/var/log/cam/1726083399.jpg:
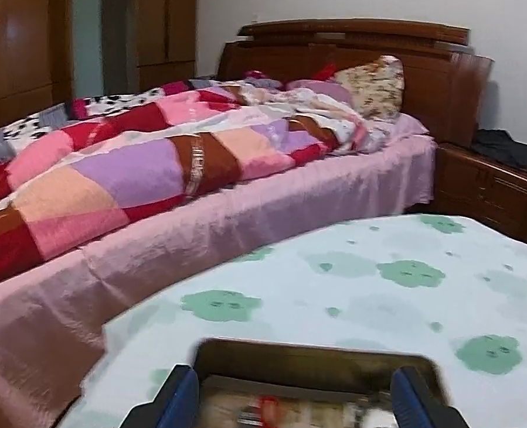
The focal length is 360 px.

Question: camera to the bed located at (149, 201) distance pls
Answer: 30.8 inches.

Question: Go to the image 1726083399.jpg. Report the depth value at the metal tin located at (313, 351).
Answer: 7.6 inches.

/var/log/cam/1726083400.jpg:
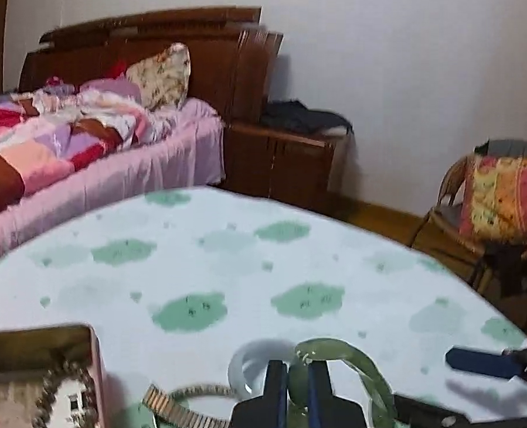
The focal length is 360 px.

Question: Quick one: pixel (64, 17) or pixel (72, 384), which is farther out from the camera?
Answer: Pixel (64, 17).

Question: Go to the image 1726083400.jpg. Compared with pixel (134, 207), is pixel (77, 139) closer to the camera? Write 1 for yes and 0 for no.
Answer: 0

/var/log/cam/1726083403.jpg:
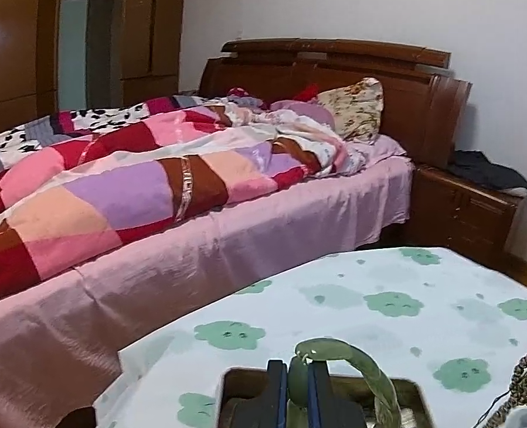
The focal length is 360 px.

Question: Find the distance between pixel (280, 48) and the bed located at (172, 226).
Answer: 73.4 inches.

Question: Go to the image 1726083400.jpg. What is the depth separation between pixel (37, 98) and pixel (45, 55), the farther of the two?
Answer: 28.9 inches.

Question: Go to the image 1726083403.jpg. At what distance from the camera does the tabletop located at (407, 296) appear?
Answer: 15.3 inches.

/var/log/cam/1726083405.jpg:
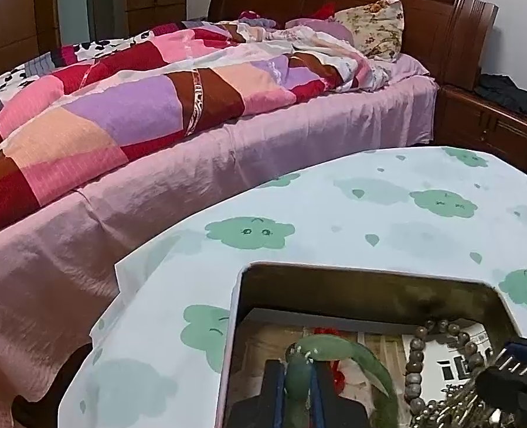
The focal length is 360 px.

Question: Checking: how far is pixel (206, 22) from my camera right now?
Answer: 81.4 inches.

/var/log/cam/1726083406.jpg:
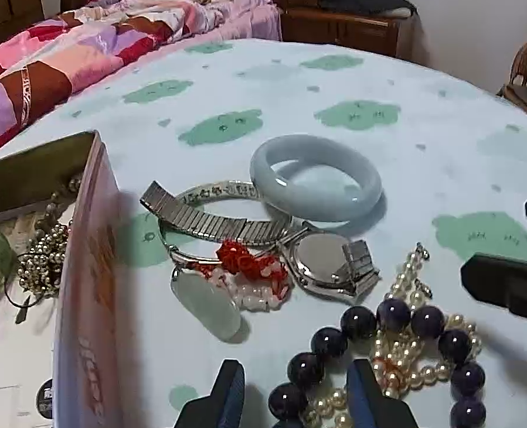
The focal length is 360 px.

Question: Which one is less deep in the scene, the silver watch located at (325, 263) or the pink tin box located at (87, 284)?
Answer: The pink tin box.

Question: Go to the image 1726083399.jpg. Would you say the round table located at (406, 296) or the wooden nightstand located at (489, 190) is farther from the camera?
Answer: The wooden nightstand.

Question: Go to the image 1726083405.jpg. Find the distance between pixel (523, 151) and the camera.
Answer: 46.9 inches.

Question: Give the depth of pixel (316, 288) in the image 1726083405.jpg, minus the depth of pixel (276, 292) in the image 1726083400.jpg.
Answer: -5.4 inches.

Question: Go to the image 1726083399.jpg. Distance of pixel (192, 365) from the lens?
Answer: 7.3 inches.

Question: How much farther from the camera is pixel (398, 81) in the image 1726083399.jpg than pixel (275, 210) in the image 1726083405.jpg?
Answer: 52.3 inches.

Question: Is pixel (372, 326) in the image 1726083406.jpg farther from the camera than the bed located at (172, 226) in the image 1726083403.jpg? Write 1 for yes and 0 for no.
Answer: 0

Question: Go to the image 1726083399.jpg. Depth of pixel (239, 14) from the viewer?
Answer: 108.2 inches.

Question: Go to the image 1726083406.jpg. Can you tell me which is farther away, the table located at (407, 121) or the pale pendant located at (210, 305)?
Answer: The table.

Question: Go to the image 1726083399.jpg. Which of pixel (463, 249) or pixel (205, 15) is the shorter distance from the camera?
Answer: Pixel (463, 249).

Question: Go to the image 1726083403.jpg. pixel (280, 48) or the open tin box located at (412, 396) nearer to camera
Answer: The open tin box located at (412, 396).

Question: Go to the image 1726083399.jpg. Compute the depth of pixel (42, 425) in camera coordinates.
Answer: 22.7 inches.

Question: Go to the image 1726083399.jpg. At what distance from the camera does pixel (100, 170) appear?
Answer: 29.6 inches.

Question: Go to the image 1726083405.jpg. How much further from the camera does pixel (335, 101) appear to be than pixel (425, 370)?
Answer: 36.3 inches.

